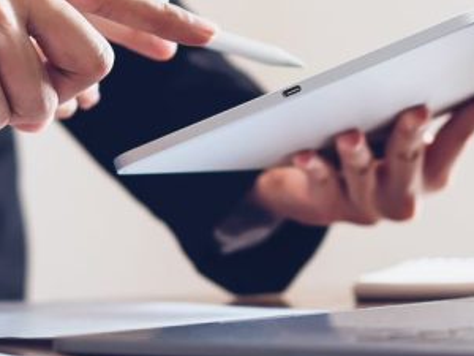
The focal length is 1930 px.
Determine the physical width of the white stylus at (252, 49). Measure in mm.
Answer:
10 mm
